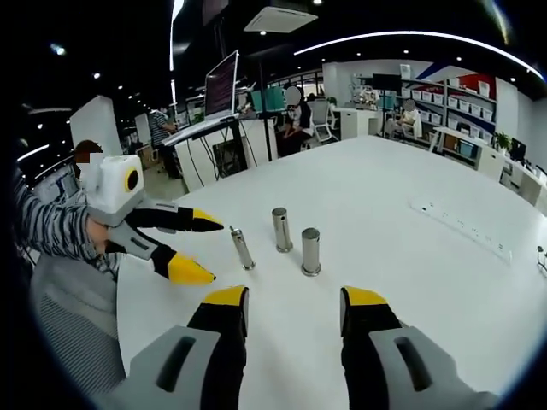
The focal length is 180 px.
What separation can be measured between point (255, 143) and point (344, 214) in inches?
75.06

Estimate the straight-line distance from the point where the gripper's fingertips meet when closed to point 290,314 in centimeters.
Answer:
7.5

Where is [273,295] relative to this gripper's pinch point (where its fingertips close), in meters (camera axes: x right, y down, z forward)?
(-0.016, 0.042, 0.074)

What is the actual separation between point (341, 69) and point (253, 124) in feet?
15.04

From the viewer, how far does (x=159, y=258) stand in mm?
120

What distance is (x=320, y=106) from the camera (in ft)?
8.12

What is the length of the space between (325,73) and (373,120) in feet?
9.34

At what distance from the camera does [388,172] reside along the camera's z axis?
463 mm

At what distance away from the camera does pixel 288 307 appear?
18.5cm

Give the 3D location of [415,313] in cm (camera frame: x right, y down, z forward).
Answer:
(15.3, 12.2, 14.2)

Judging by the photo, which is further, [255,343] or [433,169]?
[433,169]

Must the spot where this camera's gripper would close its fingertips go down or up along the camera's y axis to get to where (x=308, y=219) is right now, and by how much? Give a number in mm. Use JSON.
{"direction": "up", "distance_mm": 43}

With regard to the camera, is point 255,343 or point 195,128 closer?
point 255,343

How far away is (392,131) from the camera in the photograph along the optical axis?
3267 millimetres

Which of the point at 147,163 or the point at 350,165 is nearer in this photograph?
the point at 350,165

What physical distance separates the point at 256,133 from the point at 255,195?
5.816 feet

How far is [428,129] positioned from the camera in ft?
10.93

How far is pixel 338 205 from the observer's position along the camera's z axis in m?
0.35

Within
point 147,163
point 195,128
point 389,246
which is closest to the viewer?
point 389,246

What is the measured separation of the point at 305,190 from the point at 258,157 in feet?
5.94

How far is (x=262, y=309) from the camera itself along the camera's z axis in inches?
7.28

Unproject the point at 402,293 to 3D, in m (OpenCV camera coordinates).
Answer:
(0.146, 0.104, 0.170)

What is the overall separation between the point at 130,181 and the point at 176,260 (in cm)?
10.8

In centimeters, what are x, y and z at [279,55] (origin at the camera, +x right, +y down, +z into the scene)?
(-4.4, -156.7, 134.7)

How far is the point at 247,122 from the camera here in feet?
6.13

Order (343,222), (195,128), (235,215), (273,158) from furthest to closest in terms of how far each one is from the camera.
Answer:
(273,158) > (195,128) > (235,215) > (343,222)

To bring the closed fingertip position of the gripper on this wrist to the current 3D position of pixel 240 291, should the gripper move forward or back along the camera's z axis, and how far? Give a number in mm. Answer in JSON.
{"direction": "back", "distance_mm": 28}
